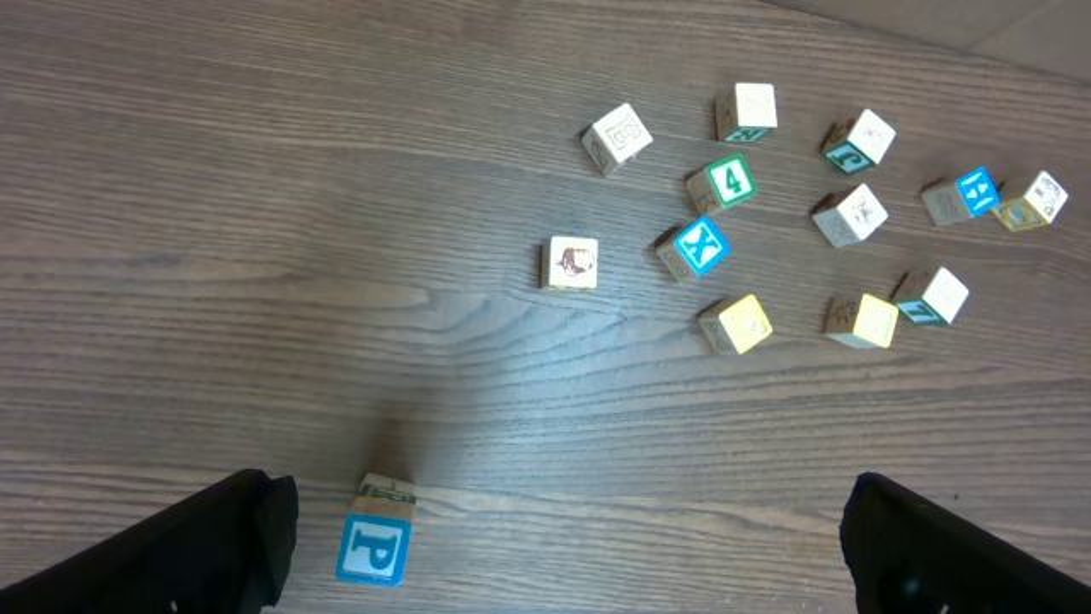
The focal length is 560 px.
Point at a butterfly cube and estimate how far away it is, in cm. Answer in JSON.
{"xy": [694, 248], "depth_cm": 36.0}
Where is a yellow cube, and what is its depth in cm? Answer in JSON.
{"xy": [737, 326], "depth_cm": 36.1}
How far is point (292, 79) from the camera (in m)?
0.349
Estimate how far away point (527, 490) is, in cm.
35.6
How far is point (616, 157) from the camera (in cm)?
35.6
